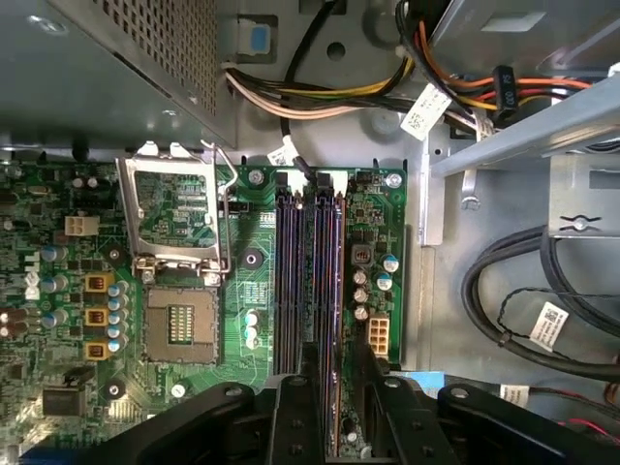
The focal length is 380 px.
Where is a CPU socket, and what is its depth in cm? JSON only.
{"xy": [180, 324], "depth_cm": 20.7}
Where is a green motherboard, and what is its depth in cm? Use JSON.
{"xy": [58, 291], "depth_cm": 20.9}
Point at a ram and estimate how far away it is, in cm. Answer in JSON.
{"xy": [337, 280], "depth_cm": 19.0}
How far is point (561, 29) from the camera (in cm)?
14.5
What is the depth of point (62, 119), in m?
0.151
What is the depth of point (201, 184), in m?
0.204
